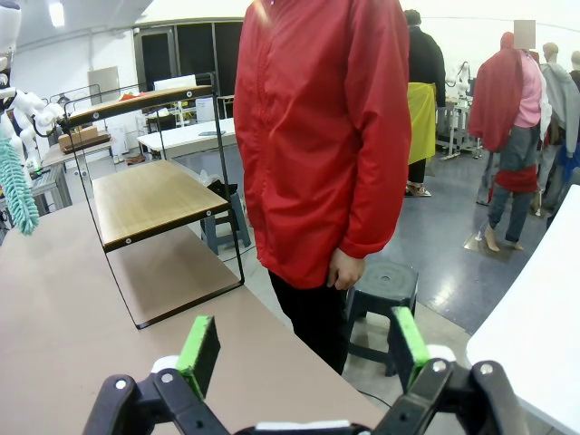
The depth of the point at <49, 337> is 45 centimeters.
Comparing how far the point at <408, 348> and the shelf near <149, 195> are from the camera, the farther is the shelf near <149, 195>.
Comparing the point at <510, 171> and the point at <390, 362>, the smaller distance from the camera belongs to the point at <390, 362>.
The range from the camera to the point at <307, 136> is 59 centimeters.
